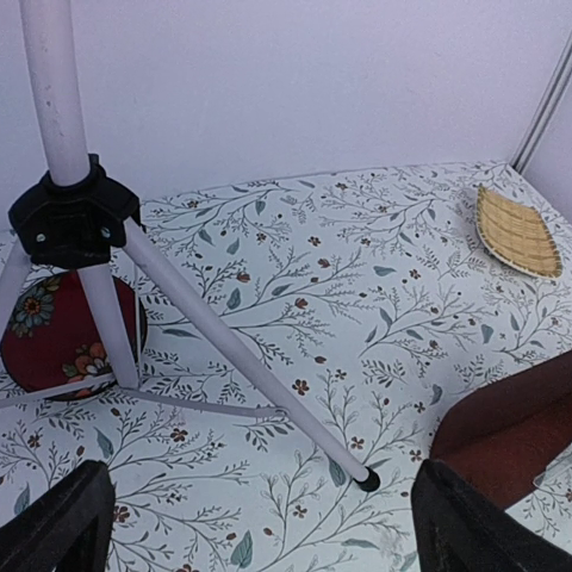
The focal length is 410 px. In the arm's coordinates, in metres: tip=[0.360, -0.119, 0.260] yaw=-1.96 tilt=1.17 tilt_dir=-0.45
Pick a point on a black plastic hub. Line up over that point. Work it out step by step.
Black plastic hub: at (68, 227)
Going straight down, the gripper lands at: (222, 548)
Gap right in the image ≈ -0.085 m
Gap up in the image ≈ 0.105 m
Image right, in the arm's axes = (cos(yaw), sin(yaw)) = (cos(-1.96), sin(-1.96)) = (-0.379, -0.925)
Image up, in the arm's axes = (-sin(yaw), cos(yaw)) = (0.925, -0.379)
Move = gap right × image right + gap up × image up = -0.085 × (-0.379, -0.925) + 0.105 × (0.925, -0.379) = (0.129, 0.039) m
Target = tip + move = (0.360, -0.119) + (0.129, 0.039) = (0.489, -0.080) m
Distance to move = √(0.129² + 0.039²) = 0.135 m
Lined up before the move (within 0.02 m)? 0.135 ≥ 0.02, so no
